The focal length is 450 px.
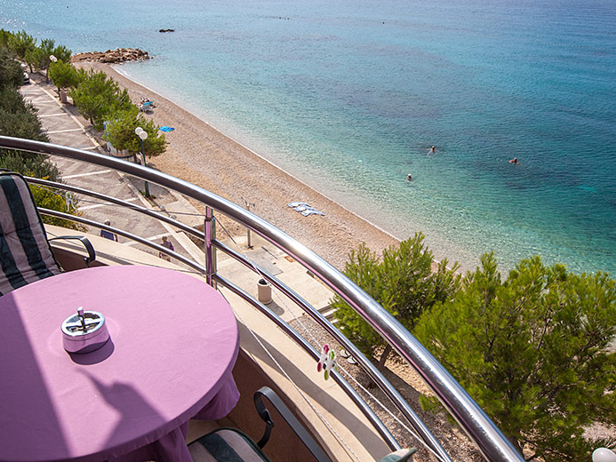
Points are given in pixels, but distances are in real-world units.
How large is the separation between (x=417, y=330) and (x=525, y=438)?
10.2 feet

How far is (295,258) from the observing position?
69.5 inches

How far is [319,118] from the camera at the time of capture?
41.2m

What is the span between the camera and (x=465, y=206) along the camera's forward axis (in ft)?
91.2

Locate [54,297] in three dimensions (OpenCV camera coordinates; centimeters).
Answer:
(-126, 33, 222)

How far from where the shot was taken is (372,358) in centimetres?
1243

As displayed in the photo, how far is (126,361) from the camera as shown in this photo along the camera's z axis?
1.83 m

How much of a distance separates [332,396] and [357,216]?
22452mm

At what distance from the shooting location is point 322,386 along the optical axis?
2.33m

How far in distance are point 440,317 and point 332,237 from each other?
1118 centimetres

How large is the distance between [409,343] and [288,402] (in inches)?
42.4

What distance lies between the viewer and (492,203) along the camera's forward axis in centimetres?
2860

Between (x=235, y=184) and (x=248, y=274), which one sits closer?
(x=248, y=274)

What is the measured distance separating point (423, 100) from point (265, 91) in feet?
56.6

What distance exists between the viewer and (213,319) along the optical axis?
2085 mm

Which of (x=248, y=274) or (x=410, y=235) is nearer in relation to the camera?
(x=248, y=274)

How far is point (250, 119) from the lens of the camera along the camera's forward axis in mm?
39165

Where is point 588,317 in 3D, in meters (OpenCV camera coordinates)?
(5.64, 1.74, 9.10)

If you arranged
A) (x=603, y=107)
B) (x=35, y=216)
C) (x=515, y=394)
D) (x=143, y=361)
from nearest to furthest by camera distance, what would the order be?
(x=143, y=361) → (x=35, y=216) → (x=515, y=394) → (x=603, y=107)

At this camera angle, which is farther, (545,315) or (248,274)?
(248,274)

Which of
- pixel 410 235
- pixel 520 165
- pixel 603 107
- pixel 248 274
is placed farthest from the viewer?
pixel 603 107

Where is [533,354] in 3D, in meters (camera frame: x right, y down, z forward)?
(4.58, 2.50, 9.16)

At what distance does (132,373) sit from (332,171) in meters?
29.1
